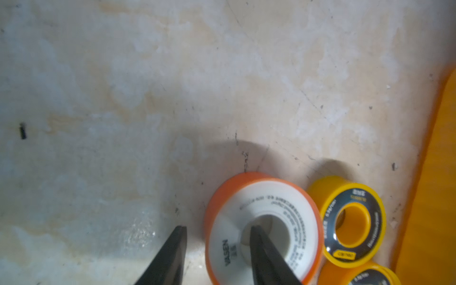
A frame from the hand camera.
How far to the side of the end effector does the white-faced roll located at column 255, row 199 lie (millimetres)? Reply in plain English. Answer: I need to move sideways to line up with the white-faced roll located at column 255, row 199, and the move is 20 mm right.
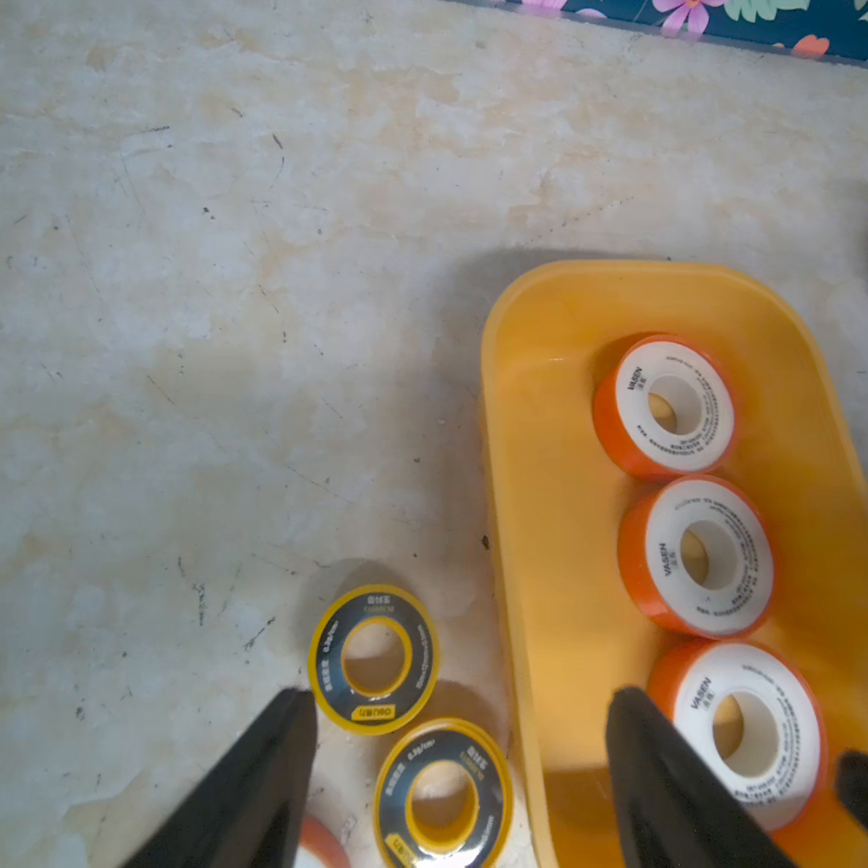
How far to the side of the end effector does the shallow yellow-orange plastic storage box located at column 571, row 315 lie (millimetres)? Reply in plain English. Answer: I need to move sideways to line up with the shallow yellow-orange plastic storage box located at column 571, row 315, and the move is 49 mm right.
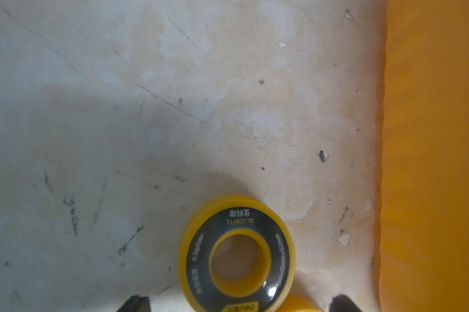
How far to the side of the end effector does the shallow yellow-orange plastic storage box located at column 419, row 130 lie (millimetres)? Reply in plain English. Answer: I need to move sideways to line up with the shallow yellow-orange plastic storage box located at column 419, row 130, and the move is 77 mm right.
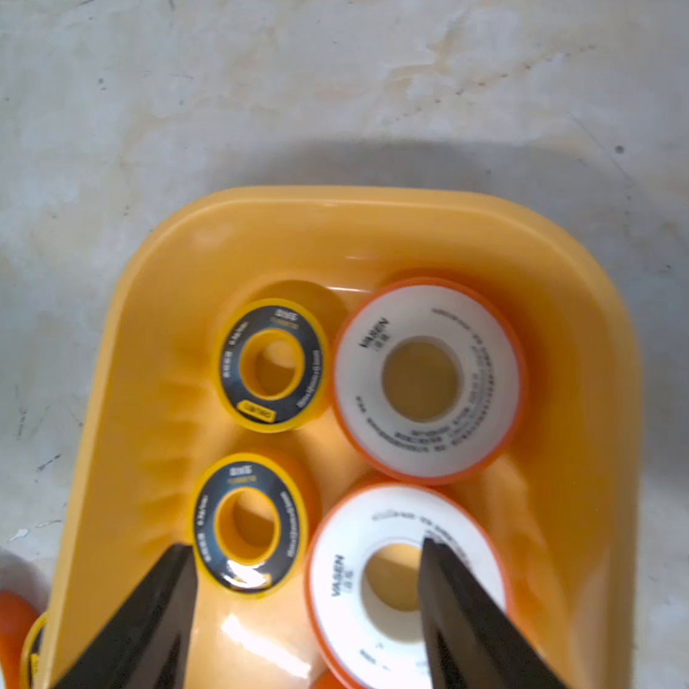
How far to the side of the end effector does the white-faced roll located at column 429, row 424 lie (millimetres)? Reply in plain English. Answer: I need to move sideways to line up with the white-faced roll located at column 429, row 424, and the move is 50 mm right.
